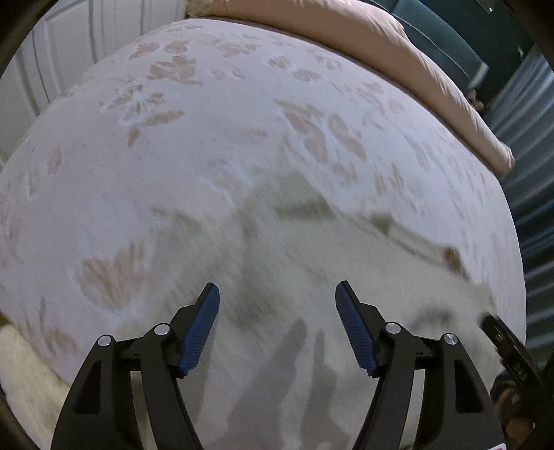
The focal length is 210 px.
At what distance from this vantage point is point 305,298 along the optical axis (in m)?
0.17

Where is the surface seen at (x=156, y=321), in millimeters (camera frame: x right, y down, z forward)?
(-89, 66, 129)

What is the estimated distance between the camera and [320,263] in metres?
0.19

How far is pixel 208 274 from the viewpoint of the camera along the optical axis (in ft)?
0.51

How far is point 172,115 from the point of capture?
8.13 inches

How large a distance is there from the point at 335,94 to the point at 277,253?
0.34 metres

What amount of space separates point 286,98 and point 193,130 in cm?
16.0

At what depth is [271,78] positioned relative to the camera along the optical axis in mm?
299

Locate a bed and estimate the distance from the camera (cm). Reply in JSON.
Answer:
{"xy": [215, 145], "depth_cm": 20.7}

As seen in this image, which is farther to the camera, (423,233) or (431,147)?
(431,147)

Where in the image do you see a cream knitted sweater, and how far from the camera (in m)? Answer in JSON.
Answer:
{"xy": [284, 346], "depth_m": 0.151}

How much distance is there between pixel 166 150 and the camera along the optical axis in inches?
7.34

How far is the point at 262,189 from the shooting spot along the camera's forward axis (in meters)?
0.20

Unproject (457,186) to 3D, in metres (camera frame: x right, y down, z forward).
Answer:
(0.427, -0.107, 0.366)

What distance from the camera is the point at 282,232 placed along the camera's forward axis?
18.9 cm

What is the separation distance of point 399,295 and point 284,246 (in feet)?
0.45

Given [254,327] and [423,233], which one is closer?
[254,327]

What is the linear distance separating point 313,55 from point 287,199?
0.49m

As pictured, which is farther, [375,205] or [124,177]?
[375,205]
